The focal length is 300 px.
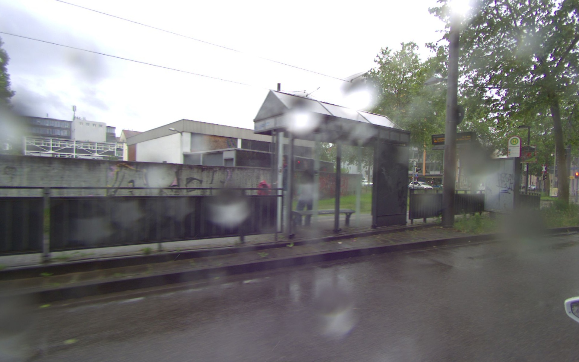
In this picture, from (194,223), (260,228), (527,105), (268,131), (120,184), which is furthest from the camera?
(527,105)

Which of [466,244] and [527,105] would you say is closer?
[466,244]

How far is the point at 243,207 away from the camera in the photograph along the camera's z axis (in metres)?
5.63

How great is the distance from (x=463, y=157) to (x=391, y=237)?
212 ft

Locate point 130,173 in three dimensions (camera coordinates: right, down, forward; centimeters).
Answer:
(-681, -39, 1255)

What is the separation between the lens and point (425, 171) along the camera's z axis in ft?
238

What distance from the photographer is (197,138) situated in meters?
25.0

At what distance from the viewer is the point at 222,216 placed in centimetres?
540

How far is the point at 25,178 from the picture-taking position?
1068cm

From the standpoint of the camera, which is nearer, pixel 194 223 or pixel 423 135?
pixel 194 223

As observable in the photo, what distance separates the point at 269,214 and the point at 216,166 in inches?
373

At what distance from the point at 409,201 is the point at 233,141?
54.3 feet

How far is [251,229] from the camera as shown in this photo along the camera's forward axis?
5649 millimetres

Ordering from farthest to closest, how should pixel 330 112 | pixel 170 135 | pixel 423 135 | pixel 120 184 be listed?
pixel 423 135, pixel 170 135, pixel 120 184, pixel 330 112

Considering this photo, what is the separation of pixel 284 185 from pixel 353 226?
84.5 inches

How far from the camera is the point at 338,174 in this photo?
6.86 m

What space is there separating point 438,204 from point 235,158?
988 cm

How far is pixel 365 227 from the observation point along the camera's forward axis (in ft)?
25.1

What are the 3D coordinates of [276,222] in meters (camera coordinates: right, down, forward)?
(-0.31, 0.79, 6.28)

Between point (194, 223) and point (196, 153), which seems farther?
point (196, 153)

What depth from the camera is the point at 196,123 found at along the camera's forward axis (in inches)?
817

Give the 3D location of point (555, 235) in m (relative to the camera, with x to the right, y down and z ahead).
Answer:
(7.93, 1.51, 8.94)

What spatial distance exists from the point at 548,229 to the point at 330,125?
29.6 feet
